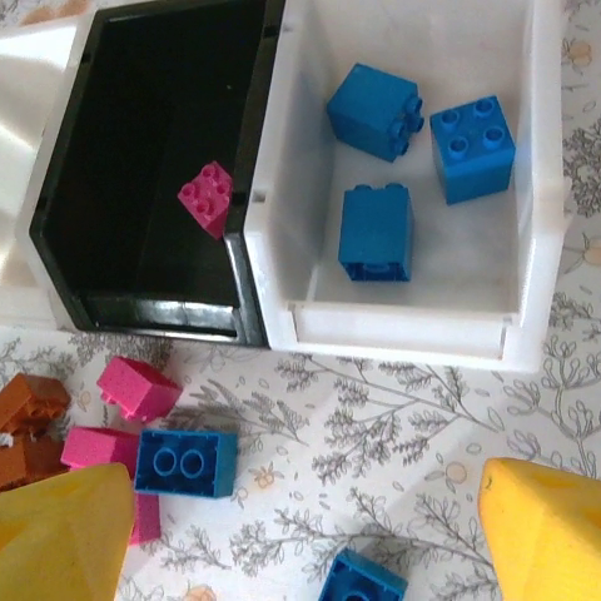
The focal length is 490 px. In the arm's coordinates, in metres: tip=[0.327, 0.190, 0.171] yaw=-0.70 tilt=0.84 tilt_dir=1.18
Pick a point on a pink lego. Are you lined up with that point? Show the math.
Pink lego: pixel (130, 385)
Going straight down, the gripper lands at: (409, 479)
Gap right in the image ~ -0.136 m
Gap up in the image ~ 0.049 m
Image right, in the arm's axes = (cos(yaw), sin(yaw)) = (cos(-0.70), sin(-0.70)) = (0.765, -0.644)
Image up, in the arm's axes = (-sin(yaw), cos(yaw)) = (0.644, 0.765)
Move = gap right * image right + gap up * image up = -0.136 * (0.765, -0.644) + 0.049 * (0.644, 0.765) = (-0.072, 0.125) m
Goal = tip + move = (0.327, 0.190) + (-0.072, 0.125) = (0.255, 0.315) m
Distance to move = sqrt((-0.072)**2 + 0.125**2) = 0.144 m
Lined up (within 0.02 m)? 0.144 >= 0.02, so no
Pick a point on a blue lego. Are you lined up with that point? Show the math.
Blue lego: pixel (376, 107)
Going straight down, the gripper lands at: (409, 479)
Gap right in the image ~ 0.006 m, ignoring height (the point only appears left of the landing spot because of the viewpoint)
Gap up in the image ~ 0.183 m
Image right, in the arm's axes = (cos(yaw), sin(yaw)) = (cos(-0.70), sin(-0.70)) = (0.765, -0.644)
Image up, in the arm's axes = (-sin(yaw), cos(yaw)) = (0.644, 0.765)
Move = gap right * image right + gap up * image up = 0.006 * (0.765, -0.644) + 0.183 * (0.644, 0.765) = (0.122, 0.136) m
Goal = tip + move = (0.327, 0.190) + (0.122, 0.136) = (0.449, 0.326) m
Distance to move = sqrt(0.122**2 + 0.136**2) = 0.183 m
Lined up (within 0.02 m)? 0.183 >= 0.02, so no
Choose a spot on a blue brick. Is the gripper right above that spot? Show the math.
Blue brick: pixel (473, 144)
Going straight down, the gripper lands at: (409, 479)
Gap right in the image ~ 0.049 m
Gap up in the image ~ 0.145 m
Image right, in the arm's axes = (cos(yaw), sin(yaw)) = (cos(-0.70), sin(-0.70)) = (0.765, -0.644)
Image up, in the arm's axes = (-sin(yaw), cos(yaw)) = (0.644, 0.765)
Move = gap right * image right + gap up * image up = 0.049 * (0.765, -0.644) + 0.145 * (0.644, 0.765) = (0.131, 0.079) m
Goal = tip + move = (0.327, 0.190) + (0.131, 0.079) = (0.458, 0.269) m
Distance to move = sqrt(0.131**2 + 0.079**2) = 0.153 m
Lined up (within 0.02 m)? 0.153 >= 0.02, so no
